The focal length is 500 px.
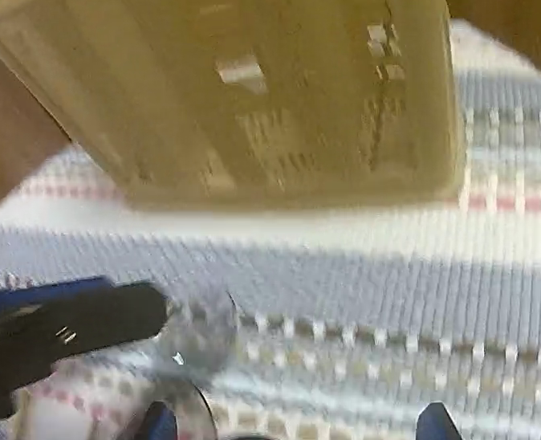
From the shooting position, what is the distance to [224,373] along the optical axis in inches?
8.02

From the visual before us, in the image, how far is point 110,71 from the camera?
18.7 cm

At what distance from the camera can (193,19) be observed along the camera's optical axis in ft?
0.519

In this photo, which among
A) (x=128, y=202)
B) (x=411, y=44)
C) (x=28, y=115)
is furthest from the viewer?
(x=28, y=115)

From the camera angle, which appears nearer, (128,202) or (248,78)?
(248,78)

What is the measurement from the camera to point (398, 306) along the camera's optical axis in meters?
0.195

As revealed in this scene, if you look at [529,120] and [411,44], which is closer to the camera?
[411,44]

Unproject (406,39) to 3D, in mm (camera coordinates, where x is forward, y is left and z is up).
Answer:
(153, -44, 61)

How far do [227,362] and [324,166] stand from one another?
0.311 feet

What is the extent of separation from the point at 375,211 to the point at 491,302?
7.0 centimetres

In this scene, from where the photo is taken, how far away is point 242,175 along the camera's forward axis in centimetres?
23.0

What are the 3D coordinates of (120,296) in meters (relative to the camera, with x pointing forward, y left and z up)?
(0.153, 0.048, -0.024)

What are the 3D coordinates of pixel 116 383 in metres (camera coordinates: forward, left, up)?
(0.220, 0.075, -0.076)

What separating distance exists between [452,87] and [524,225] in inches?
2.71

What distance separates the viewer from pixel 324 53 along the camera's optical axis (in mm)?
163

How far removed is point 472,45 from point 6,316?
0.287m

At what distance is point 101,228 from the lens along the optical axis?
0.941 ft

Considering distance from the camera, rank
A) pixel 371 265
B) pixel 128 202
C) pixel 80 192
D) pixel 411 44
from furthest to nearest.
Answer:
1. pixel 80 192
2. pixel 128 202
3. pixel 371 265
4. pixel 411 44

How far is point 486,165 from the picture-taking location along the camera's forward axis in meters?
0.220

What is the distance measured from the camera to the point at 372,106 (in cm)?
18.0

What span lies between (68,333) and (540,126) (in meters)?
0.229

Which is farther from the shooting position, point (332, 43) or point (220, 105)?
point (220, 105)

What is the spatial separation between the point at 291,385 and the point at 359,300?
0.148ft
